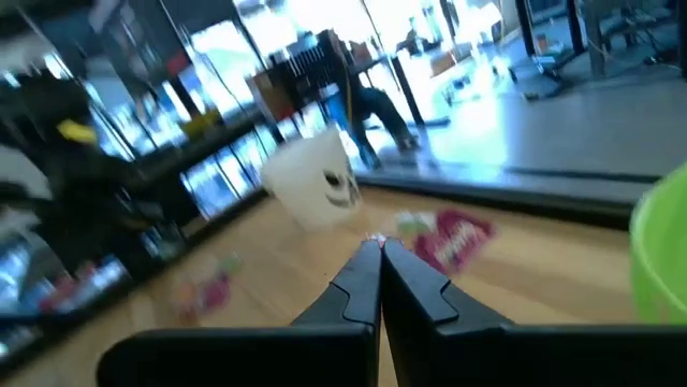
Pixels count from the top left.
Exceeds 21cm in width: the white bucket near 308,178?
No
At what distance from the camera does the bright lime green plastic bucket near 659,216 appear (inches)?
6.2in
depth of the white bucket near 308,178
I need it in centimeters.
49.3cm
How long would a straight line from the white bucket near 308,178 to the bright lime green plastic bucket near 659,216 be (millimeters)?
391mm
